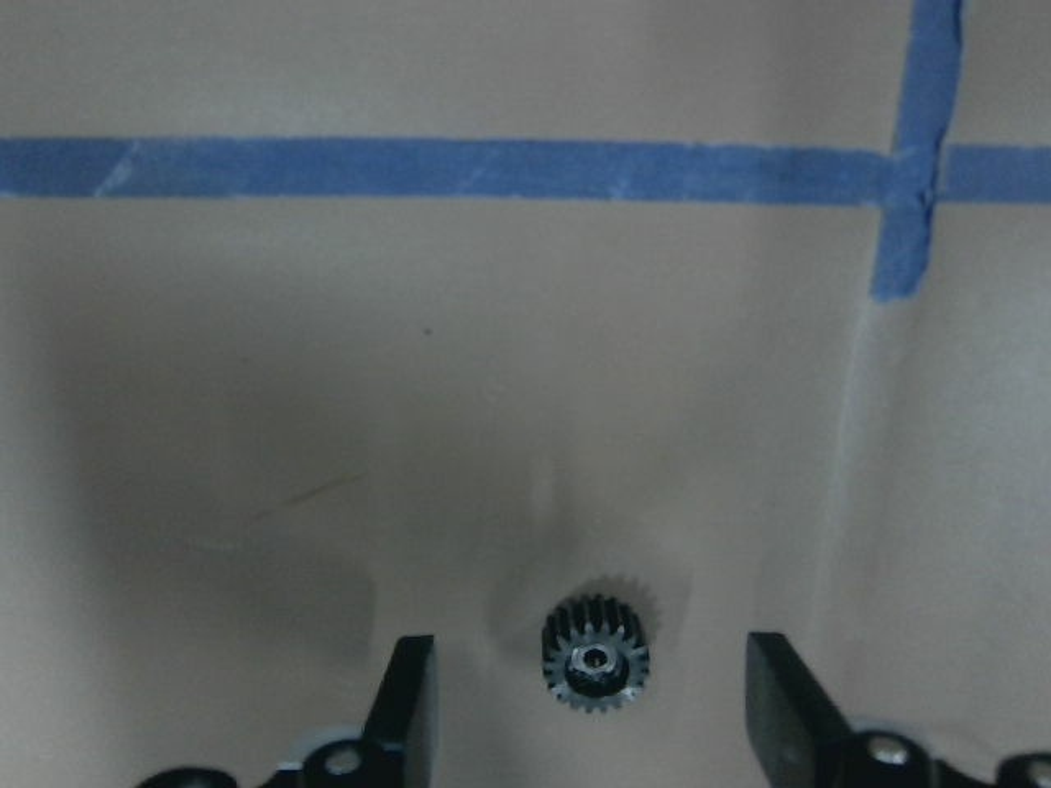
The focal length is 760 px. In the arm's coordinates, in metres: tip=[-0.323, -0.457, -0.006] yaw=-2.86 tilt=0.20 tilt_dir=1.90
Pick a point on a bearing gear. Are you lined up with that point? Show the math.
Bearing gear: pixel (595, 659)
Going straight down, the gripper lands at: (588, 669)
Error right in the image: about 0.002 m
Error up in the image: about 0.003 m
Image right, in the arm's axes = (cos(yaw), sin(yaw)) = (cos(-2.86), sin(-2.86)) = (-0.961, -0.278)
Image up, in the arm's axes = (-sin(yaw), cos(yaw)) = (0.278, -0.961)
Move = error right * image right + error up * image up = 0.002 * (-0.961, -0.278) + 0.003 * (0.278, -0.961) = (-0.001, -0.003) m
Target = tip + move = (-0.323, -0.457) + (-0.001, -0.003) = (-0.324, -0.460) m
Distance to move = sqrt((-0.001)^2 + (-0.003)^2) = 0.003 m
Lined up (within 0.02 m)? 0.003 < 0.02, so yes
